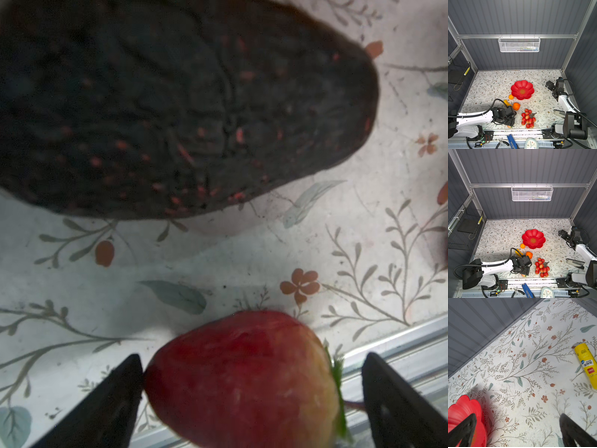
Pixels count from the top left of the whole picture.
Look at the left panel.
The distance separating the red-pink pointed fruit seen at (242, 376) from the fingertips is 0.9 cm.
